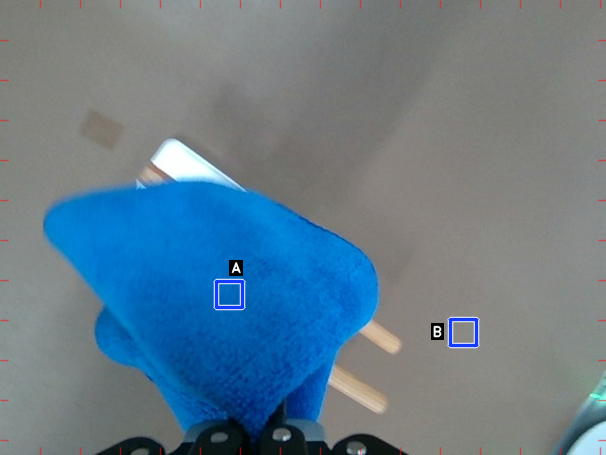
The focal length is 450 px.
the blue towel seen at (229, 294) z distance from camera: 0.144 m
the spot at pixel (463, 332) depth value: 0.507 m
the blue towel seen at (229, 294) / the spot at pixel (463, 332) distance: 0.426 m
